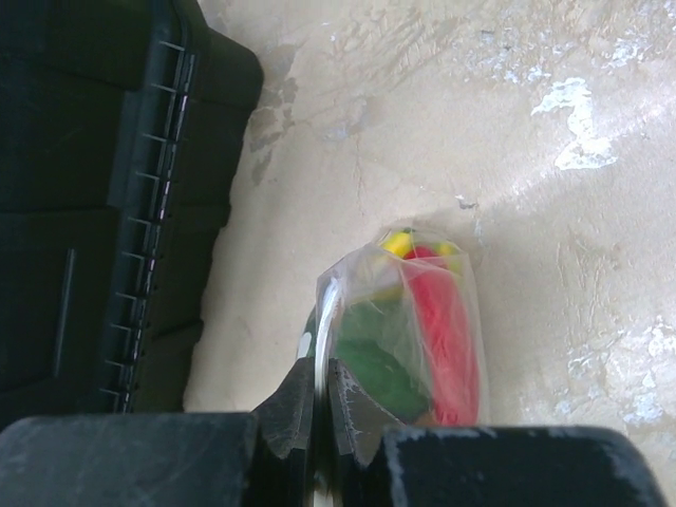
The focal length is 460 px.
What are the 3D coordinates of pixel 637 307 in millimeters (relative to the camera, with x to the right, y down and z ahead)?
(186, 34, 285)

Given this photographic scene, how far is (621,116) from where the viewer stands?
0.277 m

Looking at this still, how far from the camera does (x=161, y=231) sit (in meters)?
0.306

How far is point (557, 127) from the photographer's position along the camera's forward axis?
293 millimetres

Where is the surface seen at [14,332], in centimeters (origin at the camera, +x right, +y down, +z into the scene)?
(-19.4, 4.7, 26.8)

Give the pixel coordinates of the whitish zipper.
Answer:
[324, 318]

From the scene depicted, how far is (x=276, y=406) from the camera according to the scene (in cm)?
9.7

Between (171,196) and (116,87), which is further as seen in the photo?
(171,196)

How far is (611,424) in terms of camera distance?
29.8cm

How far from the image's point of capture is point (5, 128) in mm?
226

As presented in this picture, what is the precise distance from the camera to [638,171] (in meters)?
0.276

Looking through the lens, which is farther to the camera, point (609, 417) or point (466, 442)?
point (609, 417)

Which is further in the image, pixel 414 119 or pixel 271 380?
pixel 271 380

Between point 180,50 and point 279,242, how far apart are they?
0.170 m

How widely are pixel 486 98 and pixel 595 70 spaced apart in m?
0.064

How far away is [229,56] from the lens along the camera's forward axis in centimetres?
33.7

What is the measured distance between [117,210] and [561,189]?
0.285 metres

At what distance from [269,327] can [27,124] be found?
0.793ft
